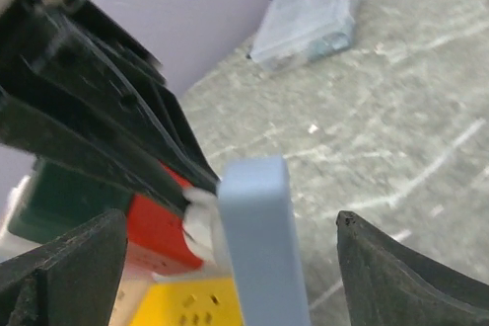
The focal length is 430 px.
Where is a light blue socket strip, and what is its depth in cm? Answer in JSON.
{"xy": [255, 199], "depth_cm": 16.3}
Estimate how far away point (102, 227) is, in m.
0.124
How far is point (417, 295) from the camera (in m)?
0.079
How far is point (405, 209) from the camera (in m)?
0.334
